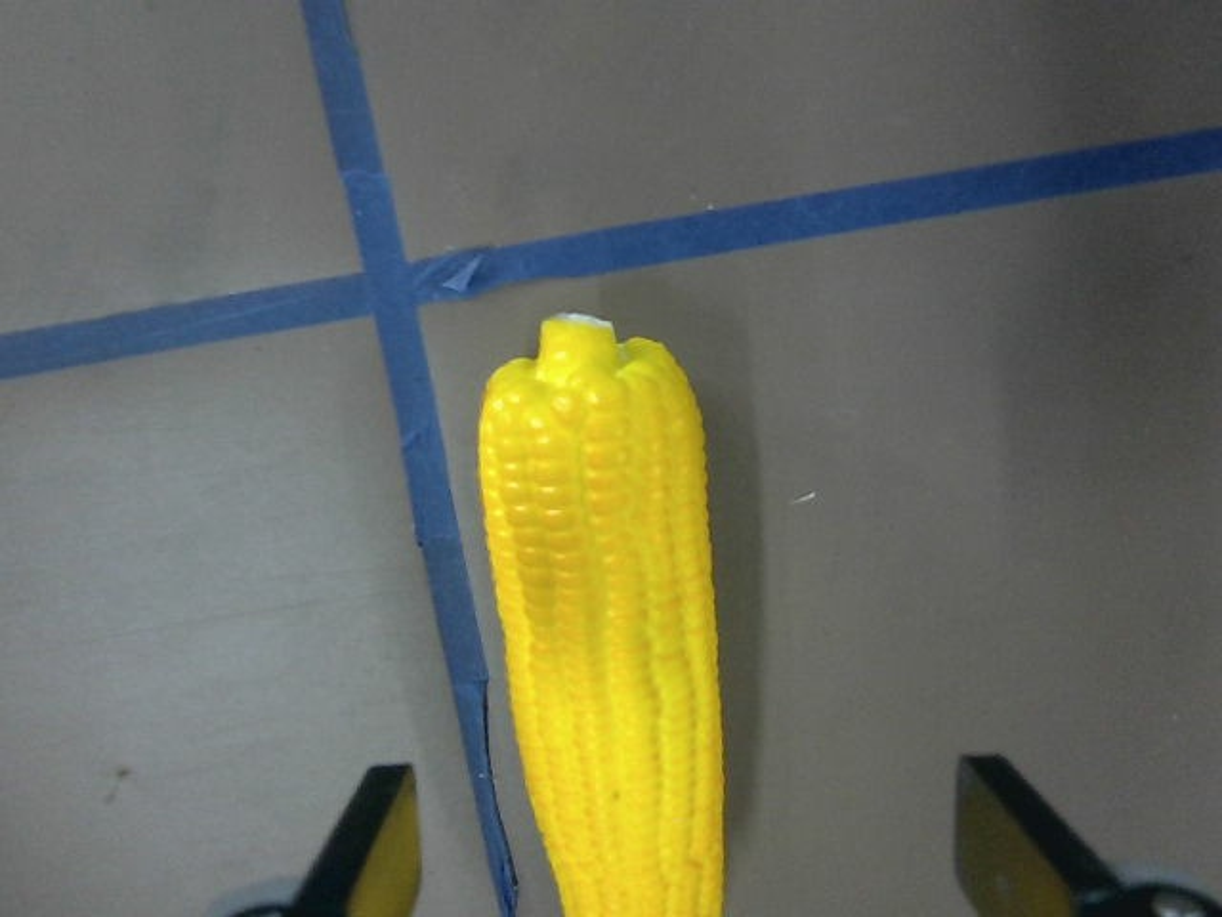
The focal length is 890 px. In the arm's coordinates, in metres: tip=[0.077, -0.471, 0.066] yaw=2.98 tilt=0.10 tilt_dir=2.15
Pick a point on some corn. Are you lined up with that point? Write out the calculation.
Corn: at (592, 438)
Going straight down, the gripper lands at: (665, 718)
Error right in the image ≈ -0.014 m
Error up in the image ≈ 0.060 m
Image right, in the arm's axes = (cos(yaw), sin(yaw)) = (cos(2.98), sin(2.98)) = (-0.987, 0.161)
Image up, in the arm's axes = (-sin(yaw), cos(yaw)) = (-0.161, -0.987)
Move = error right × image right + error up × image up = -0.014 × (-0.987, 0.161) + 0.060 × (-0.161, -0.987) = (0.004, -0.061) m
Goal = tip + move = (0.077, -0.471) + (0.004, -0.061) = (0.081, -0.532) m
Length of the move = √(0.004² + (-0.061)²) = 0.061 m
Lined up (within 0.02 m)? 0.061 ≥ 0.02, so no
